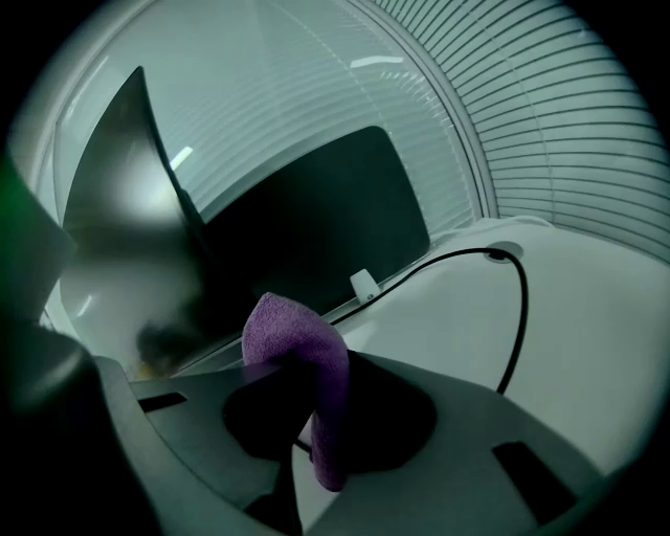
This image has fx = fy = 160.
Q: distance between pixel x=245, y=185 and pixel x=424, y=271?
[A] 346 mm
[B] 750 mm
[C] 159 mm
[D] 1629 mm
Answer:
[A] 346 mm
Pixel x=381, y=214 from pixel x=459, y=265, distance?
[A] 98 mm
[B] 151 mm
Answer:
[B] 151 mm
Is pixel x=392, y=165 farther from the camera than pixel x=424, y=271?
[A] No
[B] Yes
Answer:
[A] No
Roughly how far is pixel x=396, y=227 from pixel x=392, y=165 in the actual scene?
[A] 36 mm
[B] 100 mm
[C] 71 mm
[D] 51 mm
Answer:
[B] 100 mm
the depth at pixel x=245, y=185?
[A] 1055 mm
[B] 238 mm
[C] 501 mm
Answer:
[B] 238 mm
In this picture, how far from the camera is pixel x=459, y=265?
[A] 112 mm
[B] 417 mm
[C] 804 mm
[D] 216 mm
Answer:
[D] 216 mm
How far does the camera sit from pixel x=381, y=214?
[A] 237 mm
[B] 145 mm
[C] 389 mm
Answer:
[A] 237 mm
